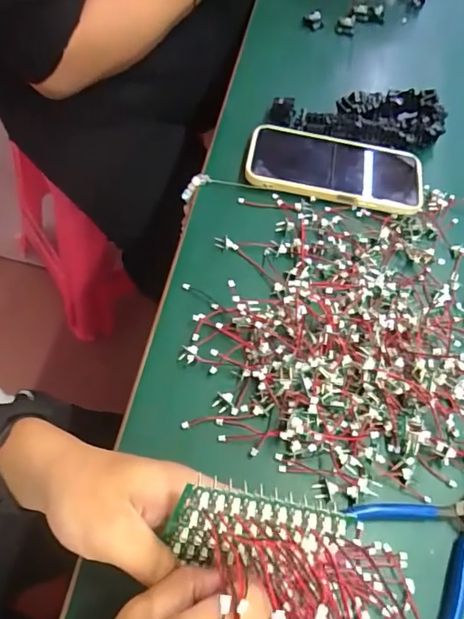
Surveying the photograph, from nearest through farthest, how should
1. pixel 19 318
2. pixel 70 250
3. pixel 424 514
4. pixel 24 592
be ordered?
1. pixel 424 514
2. pixel 24 592
3. pixel 70 250
4. pixel 19 318

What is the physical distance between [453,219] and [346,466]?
0.28 metres

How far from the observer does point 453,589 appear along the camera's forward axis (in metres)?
0.30

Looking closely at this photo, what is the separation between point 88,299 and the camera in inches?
44.03

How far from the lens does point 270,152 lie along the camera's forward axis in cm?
48.7

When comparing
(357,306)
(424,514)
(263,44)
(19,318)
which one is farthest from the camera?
(19,318)

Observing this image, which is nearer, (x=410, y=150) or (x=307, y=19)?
(x=410, y=150)

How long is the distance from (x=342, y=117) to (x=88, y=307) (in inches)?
30.97

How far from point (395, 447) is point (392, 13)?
2.006 feet

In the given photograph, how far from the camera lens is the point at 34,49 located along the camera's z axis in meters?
0.54

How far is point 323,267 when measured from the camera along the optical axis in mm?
425

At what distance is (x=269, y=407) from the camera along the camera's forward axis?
35.0cm

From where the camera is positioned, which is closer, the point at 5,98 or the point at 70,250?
the point at 5,98

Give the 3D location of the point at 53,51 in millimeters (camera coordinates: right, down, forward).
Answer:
(-193, -276, 533)

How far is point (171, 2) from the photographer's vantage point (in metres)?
0.57

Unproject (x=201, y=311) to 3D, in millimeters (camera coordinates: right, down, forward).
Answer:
(-25, 2, 396)

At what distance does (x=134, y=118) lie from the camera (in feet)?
2.17

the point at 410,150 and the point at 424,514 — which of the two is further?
the point at 410,150

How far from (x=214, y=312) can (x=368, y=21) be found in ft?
1.63

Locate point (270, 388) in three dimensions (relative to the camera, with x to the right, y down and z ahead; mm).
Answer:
(28, 57, 346)

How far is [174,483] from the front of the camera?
0.24 meters

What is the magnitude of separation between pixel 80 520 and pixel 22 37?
20.67 inches

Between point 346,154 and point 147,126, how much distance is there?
296 millimetres
